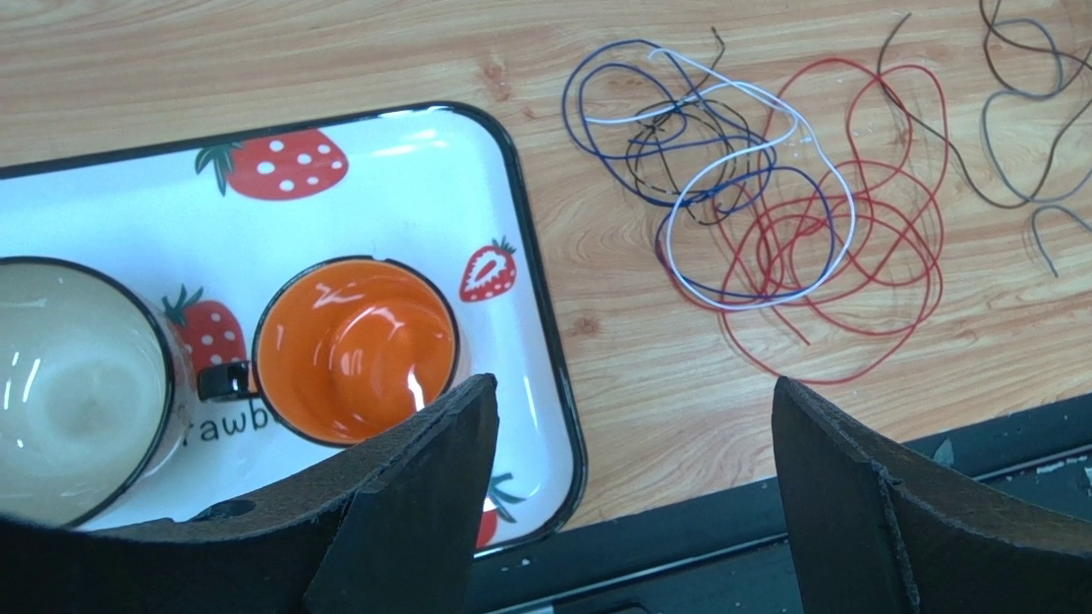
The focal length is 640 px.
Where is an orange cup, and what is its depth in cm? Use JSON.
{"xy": [355, 350], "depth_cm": 31.3}
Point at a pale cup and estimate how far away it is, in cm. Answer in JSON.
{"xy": [74, 390], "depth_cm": 33.2}
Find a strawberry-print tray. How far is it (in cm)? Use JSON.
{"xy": [399, 146], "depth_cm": 38.7}
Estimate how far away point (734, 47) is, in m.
0.438
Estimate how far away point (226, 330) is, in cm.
35.9
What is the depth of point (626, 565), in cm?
37.9
